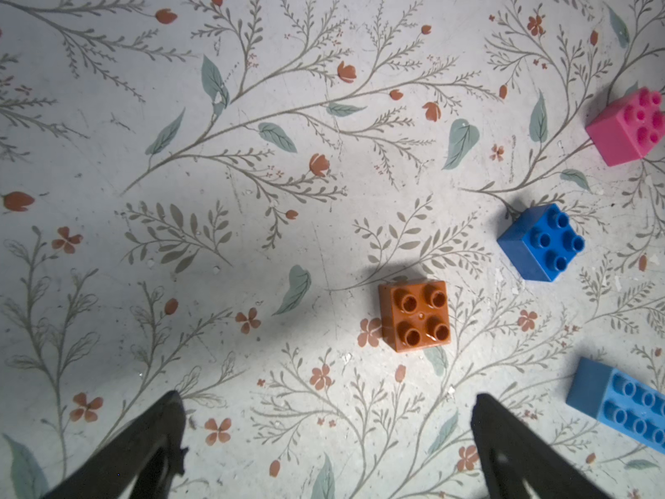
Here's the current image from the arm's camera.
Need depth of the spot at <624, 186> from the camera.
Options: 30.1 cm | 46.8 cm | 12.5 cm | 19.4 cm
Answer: 19.4 cm
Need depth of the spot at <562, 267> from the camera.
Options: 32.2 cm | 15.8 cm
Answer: 15.8 cm
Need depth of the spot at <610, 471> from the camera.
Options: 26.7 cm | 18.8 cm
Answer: 18.8 cm
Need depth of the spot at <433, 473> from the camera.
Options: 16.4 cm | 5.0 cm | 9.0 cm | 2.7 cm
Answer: 16.4 cm
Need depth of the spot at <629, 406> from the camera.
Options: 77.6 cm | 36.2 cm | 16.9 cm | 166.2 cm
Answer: 16.9 cm
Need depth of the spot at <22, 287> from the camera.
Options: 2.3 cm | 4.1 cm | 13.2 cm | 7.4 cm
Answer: 13.2 cm
